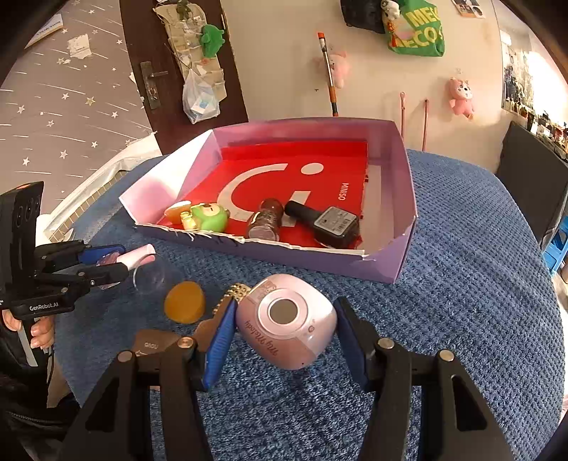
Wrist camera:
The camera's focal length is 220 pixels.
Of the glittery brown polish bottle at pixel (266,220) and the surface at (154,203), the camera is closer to the glittery brown polish bottle at pixel (266,220).
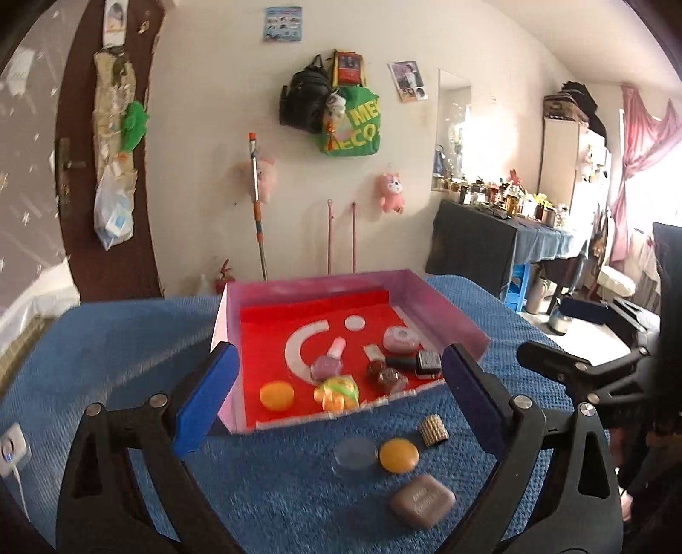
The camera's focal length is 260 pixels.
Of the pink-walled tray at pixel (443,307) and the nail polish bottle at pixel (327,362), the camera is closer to the nail polish bottle.
